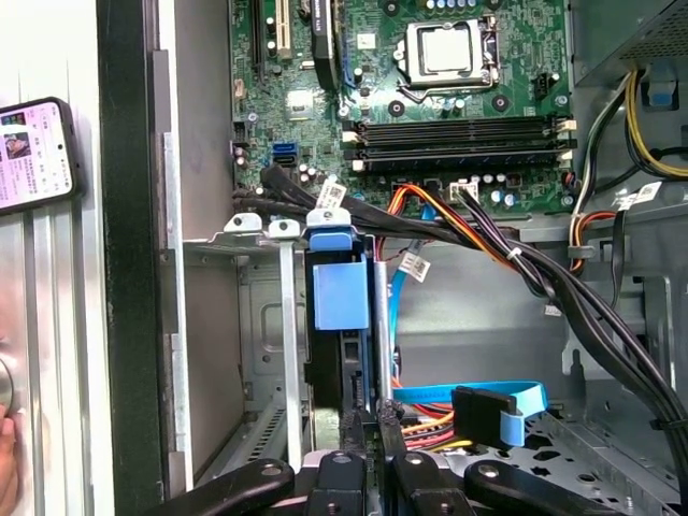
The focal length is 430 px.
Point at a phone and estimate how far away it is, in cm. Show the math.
Position in the image: (39, 167)
Opposite edges: (27, 102), (41, 205)
Size in pixels = sqrt((41 - 27)^2 + (205 - 102)^2) = 104 px
Real size: about 8.0 cm
Depth = focal length * real size / size in pixels = 430 * 8.0 / 104 = 33.1 cm
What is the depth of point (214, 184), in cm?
26.8
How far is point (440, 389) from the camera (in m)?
0.206
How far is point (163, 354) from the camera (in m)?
0.158
